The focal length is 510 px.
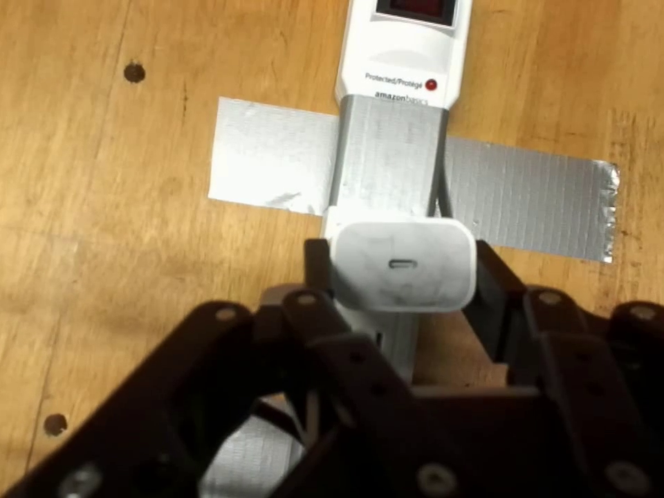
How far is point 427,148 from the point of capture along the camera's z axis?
209 mm

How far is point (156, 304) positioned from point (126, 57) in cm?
11.5

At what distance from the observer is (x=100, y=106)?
22.7 cm

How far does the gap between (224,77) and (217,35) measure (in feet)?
0.068

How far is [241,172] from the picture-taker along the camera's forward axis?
0.752 feet

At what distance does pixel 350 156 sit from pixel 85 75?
0.129m

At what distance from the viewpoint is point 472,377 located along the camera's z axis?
235 mm

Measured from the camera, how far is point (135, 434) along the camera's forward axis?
0.079m

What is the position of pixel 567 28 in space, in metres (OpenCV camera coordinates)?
(0.114, -0.108, 0.253)

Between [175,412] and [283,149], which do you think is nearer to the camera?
[175,412]

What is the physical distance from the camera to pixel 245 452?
221mm

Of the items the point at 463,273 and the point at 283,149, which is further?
the point at 283,149

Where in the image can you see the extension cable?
(401,59)

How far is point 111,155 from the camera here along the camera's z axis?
22.5 cm

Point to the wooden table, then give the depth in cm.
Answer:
(1, 152), 22.1 cm

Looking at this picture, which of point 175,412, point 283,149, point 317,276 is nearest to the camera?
point 175,412

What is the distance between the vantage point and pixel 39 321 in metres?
0.216

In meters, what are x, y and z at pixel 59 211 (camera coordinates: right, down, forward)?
(-0.121, -0.016, 0.220)
